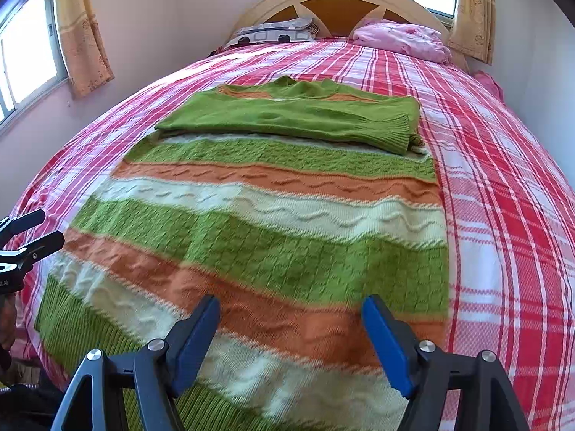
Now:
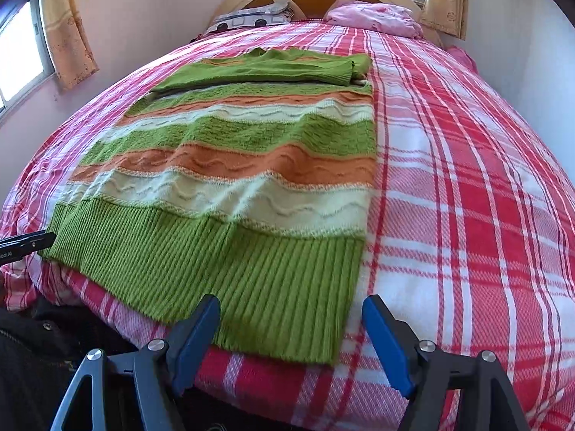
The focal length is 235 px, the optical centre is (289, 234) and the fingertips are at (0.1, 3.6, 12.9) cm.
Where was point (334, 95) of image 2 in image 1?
[395, 185]
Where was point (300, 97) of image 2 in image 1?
[350, 183]
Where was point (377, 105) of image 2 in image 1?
[444, 198]
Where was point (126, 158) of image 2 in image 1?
[119, 257]
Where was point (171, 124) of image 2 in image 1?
[174, 204]
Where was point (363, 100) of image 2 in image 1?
[430, 195]
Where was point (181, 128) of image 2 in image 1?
[187, 220]
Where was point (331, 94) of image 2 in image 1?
[391, 182]
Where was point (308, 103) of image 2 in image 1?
[363, 200]
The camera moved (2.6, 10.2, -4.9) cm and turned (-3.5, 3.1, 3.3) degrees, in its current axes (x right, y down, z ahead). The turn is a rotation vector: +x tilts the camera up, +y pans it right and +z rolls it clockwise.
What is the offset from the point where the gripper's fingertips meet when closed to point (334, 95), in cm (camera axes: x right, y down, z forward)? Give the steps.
Match in image 1: (395, 185)
Lens distortion: too large to triangulate
Depth by eye ≈ 22.8 cm
Right of the camera ≈ 5.1 cm
Down from the camera ≈ -15.7 cm
Offset = (right, down, depth) - fingertips = (5.1, -15.7, 22.8) - (0.1, 3.6, 12.9) = (5.0, -19.3, 9.9) cm
Is that point where the fingertips would close? no
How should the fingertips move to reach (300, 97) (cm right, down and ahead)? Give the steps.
Match in image 1: (350, 183)
Lens distortion: too large to triangulate
Depth by eye ≈ 24.1 cm
Right of the camera ≈ 1.3 cm
Down from the camera ≈ -16.0 cm
Offset = (right, down, depth) - fingertips = (1.3, -16.0, 24.1) - (0.1, 3.6, 12.9) = (1.2, -19.6, 11.2) cm
Is that point where the fingertips would close? no
